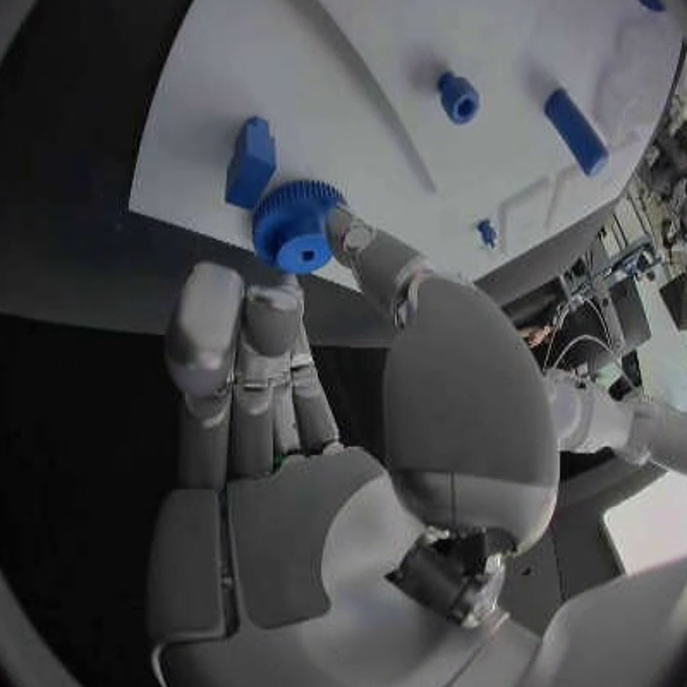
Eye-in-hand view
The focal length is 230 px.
**Question:** Say the depth of the small blue gear at column 296, row 225. Report lengths in millimeters.
**Answer:** 111

**Question:** Check: the spot at pixel column 325, row 364 nearer than 2000 millimeters to camera? True or false?
**Answer:** true

**Question:** what is distance of the spot at pixel column 263, row 229 to the camera
Report lengths in millimeters.
**Answer:** 111

**Question:** distance from the spot at pixel column 263, row 229 to the small blue gear at column 296, row 225 in millimeters?
**Answer:** 18

